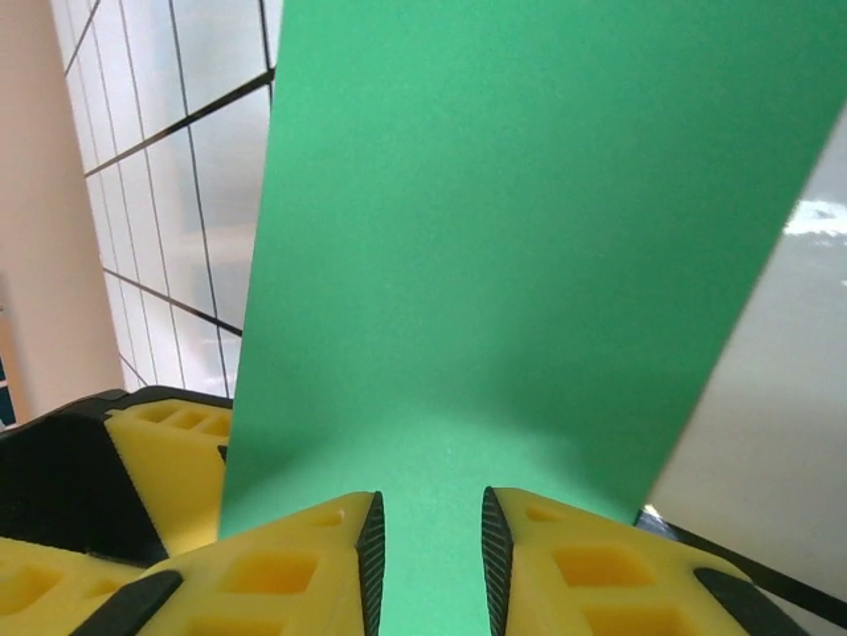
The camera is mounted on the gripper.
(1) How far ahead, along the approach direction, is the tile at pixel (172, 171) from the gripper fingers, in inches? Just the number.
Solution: 8.9
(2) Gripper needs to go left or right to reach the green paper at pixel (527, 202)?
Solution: right
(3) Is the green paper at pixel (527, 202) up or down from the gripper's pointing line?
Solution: up
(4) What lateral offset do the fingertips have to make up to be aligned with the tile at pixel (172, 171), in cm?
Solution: left: 14.1
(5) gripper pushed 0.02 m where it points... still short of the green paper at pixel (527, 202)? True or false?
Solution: True.
